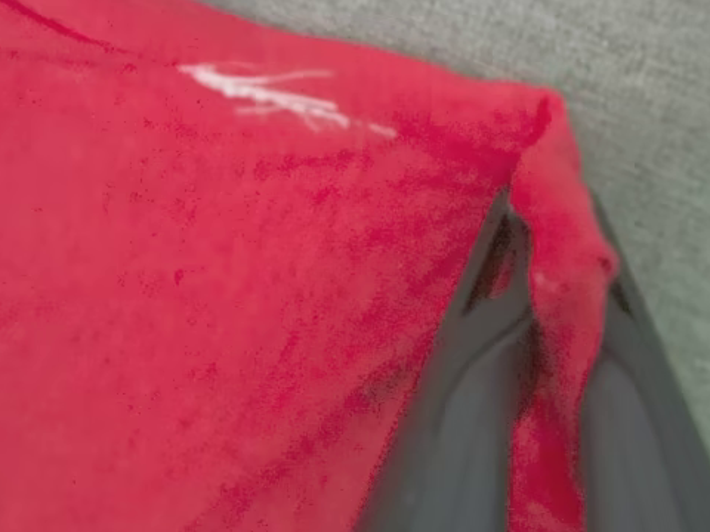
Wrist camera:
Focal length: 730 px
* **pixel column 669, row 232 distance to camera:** 94 millimeters
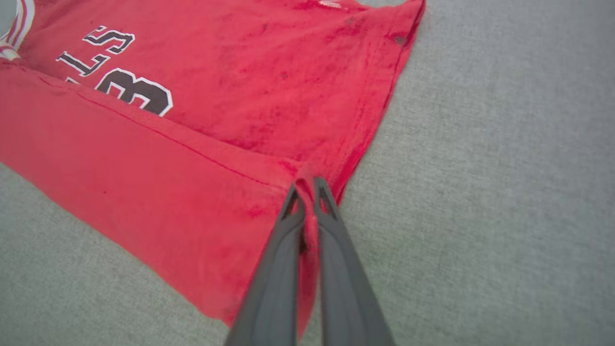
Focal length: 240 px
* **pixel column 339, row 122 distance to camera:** 155 millimeters
